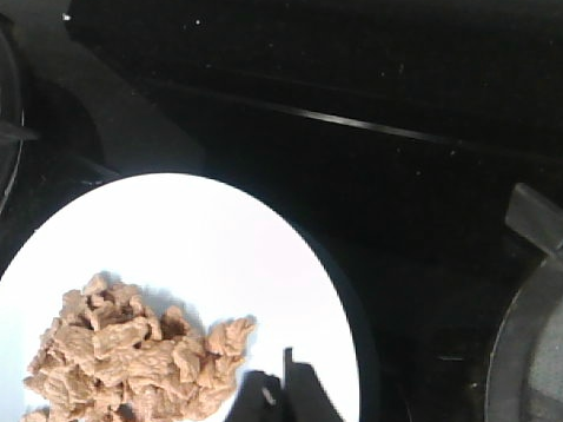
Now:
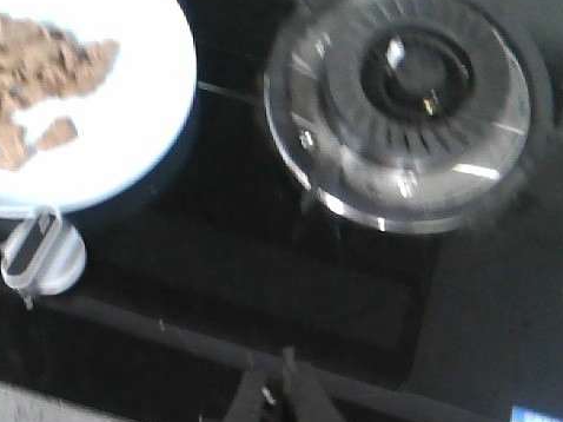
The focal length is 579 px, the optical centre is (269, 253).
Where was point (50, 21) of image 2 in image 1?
[166, 294]
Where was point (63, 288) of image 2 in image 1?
out of view
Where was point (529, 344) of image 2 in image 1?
out of view
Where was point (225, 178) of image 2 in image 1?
out of view
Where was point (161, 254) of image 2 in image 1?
out of view
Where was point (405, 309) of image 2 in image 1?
out of view
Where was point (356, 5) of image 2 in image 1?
out of view
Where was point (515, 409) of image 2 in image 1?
out of view
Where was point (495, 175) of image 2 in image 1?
out of view
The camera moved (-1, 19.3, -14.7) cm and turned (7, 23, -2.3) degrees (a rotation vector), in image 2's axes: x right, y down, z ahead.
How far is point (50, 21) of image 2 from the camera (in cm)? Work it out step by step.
Same point in image 1: (166, 294)
Lens distortion: small
With the camera's turn undone = (166, 294) rotated by (-7, -23, 2.3) degrees = (-117, 371)
Parallax in y = 371 - 21 = 350 px
Pixels from centre = 371 - 253 = 118 px
Depth = (focal length · move down - pixels from centre · move ahead) / parallax = (579 · 19.3 - 118 · (-14.7)) / 350 = (11174.7 - (-1734.6)) / 350 = 12909.3 / 350 = 36.9 cm
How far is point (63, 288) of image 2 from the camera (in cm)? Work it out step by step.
Same point in image 1: out of view, so can't triangulate
Depth ≈ 31.7 cm
